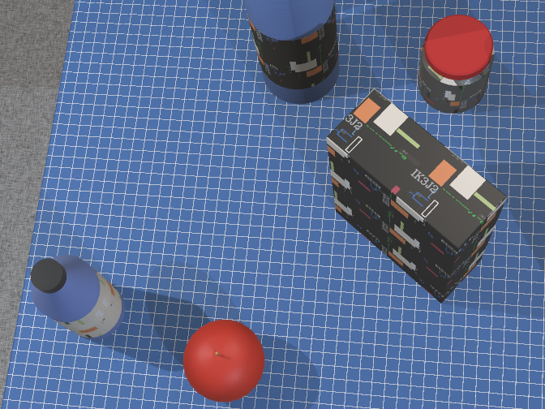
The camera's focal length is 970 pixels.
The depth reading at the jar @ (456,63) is 98.4 cm.
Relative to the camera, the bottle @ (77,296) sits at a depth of 91.6 cm.
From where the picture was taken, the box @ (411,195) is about 82.1 cm away.
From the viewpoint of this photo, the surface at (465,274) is 100.0 cm away.
